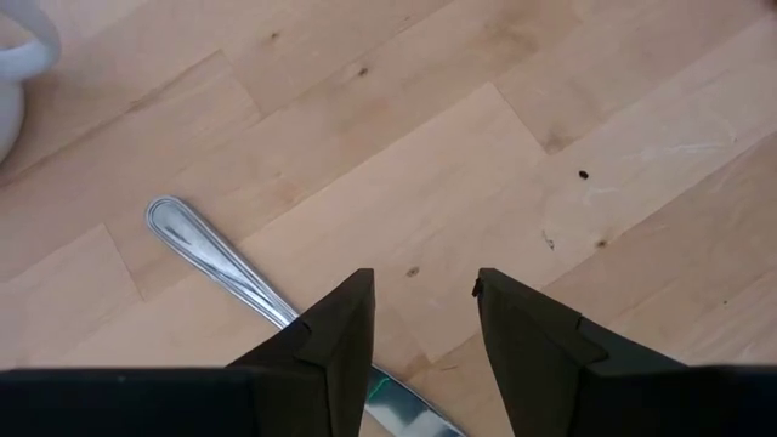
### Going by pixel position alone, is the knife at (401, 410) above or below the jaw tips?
The knife at (401, 410) appears below the jaw tips in the picture.

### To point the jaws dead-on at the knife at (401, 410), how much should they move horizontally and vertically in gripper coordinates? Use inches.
To center the knife at (401, 410) on the tool axis, the gripper moves 0.2 inches left and 3.0 inches down.

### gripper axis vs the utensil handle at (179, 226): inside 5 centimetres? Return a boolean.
False

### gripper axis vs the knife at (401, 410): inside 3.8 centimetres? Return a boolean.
False

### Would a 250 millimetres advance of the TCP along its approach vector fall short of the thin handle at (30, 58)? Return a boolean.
False

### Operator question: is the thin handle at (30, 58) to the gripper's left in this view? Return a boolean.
True

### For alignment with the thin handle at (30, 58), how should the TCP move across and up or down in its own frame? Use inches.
It's 7.1 inches left and 2.6 inches up in the gripper's frame.

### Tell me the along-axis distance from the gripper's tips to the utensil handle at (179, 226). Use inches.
3.0 inches ahead.

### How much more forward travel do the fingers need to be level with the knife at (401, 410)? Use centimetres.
About 3.3 centimetres.

